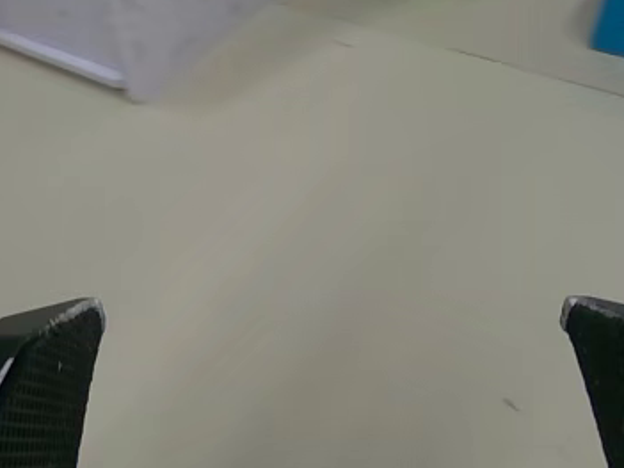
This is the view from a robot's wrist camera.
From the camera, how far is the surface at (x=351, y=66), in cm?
36.3 cm
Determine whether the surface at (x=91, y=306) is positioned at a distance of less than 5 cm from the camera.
no
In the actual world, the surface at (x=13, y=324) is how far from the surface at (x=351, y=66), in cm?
30.3 cm
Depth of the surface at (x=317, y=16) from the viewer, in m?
0.401 m
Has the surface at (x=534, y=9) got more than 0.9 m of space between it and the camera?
no
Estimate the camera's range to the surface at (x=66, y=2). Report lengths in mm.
329 mm
